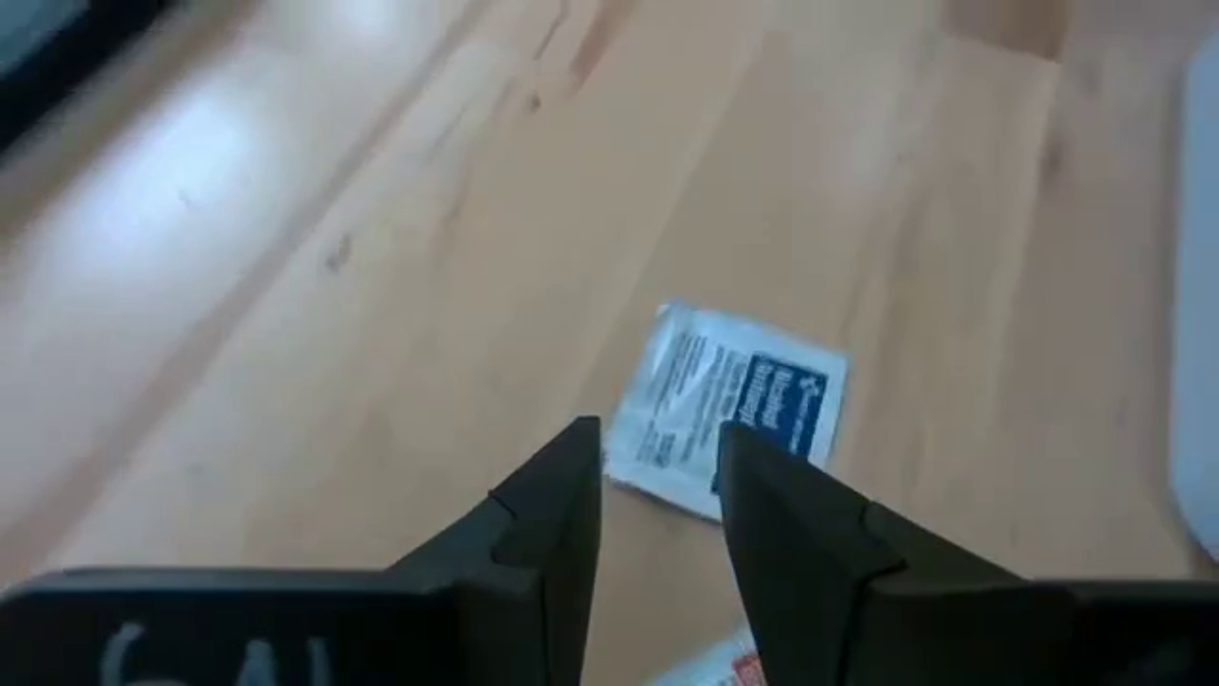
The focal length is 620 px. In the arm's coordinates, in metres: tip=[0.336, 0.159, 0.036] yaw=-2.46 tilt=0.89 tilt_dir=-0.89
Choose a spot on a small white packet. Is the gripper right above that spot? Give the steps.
Small white packet: pixel (726, 370)
Where the gripper would land: (660, 511)
Error right in the image ≈ 0.018 m
Error up in the image ≈ 0.035 m
Image right, in the arm's axes = (cos(yaw), sin(yaw)) = (cos(-2.46), sin(-2.46)) = (-0.777, -0.630)
Image up, in the arm's axes = (-sin(yaw), cos(yaw)) = (0.630, -0.777)
Move = error right × image right + error up × image up = 0.018 × (-0.777, -0.630) + 0.035 × (0.630, -0.777) = (0.008, -0.039) m
Target = tip + move = (0.336, 0.159) + (0.008, -0.039) = (0.344, 0.120) m
Length of the move = √(0.008² + (-0.039)²) = 0.040 m
Lined up (within 0.02 m)? 0.040 ≥ 0.02, so no
